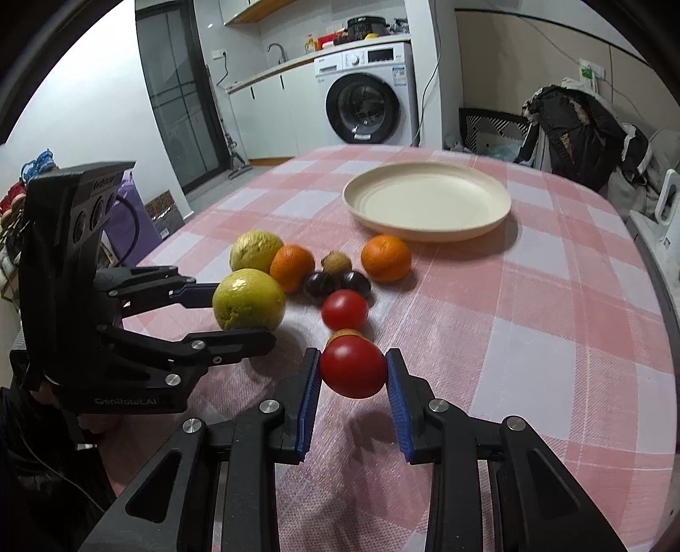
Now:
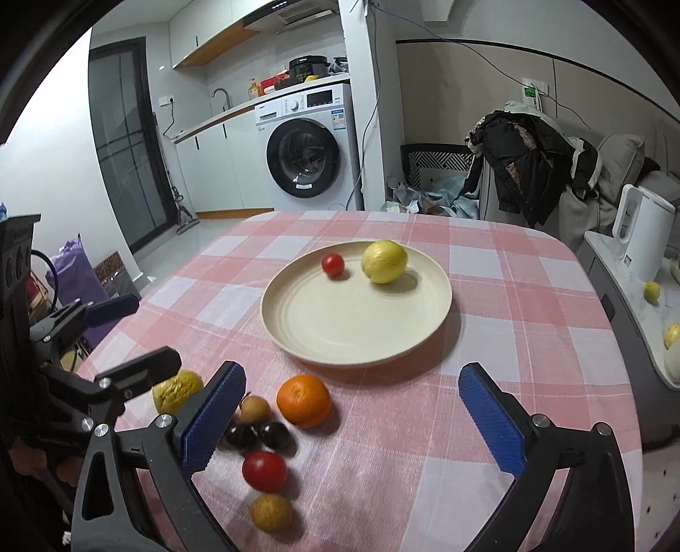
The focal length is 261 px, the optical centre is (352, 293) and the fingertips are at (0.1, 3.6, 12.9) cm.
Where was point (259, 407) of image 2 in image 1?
[342, 261]
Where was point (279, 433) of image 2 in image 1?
[362, 282]
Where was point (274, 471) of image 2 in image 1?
[357, 309]
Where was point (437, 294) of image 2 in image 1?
[500, 198]
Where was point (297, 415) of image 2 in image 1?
[383, 262]
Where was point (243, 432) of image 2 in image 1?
[325, 280]
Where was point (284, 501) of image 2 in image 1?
[364, 338]
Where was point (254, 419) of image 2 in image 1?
[336, 269]
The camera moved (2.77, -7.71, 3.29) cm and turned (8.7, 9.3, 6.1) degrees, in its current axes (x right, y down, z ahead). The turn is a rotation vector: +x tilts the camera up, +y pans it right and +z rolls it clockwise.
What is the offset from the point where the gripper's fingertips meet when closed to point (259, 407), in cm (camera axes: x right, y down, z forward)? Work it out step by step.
Same point in image 1: (342, 261)
Lens distortion: too large to triangulate
Estimated depth ~ 16.9 cm
Right of the camera ~ -6.8 cm
Down from the camera ~ 8.3 cm
Offset = (right, down, depth) - fingertips = (-6.8, 8.3, 16.9) - (0.1, 3.6, 12.9) = (-6.9, 4.7, 4.0) cm
Would the fingertips close on that exact spot? no
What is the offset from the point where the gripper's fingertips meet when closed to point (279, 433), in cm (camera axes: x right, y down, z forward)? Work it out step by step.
Same point in image 1: (362, 282)
Lens distortion: too large to triangulate
Estimated depth ~ 15.5 cm
Right of the camera ~ -5.0 cm
Down from the camera ~ 9.5 cm
Offset = (right, down, depth) - fingertips = (-5.0, 9.5, 15.5) - (0.1, 3.6, 12.9) = (-5.1, 5.9, 2.6) cm
Would the fingertips close on that exact spot? no
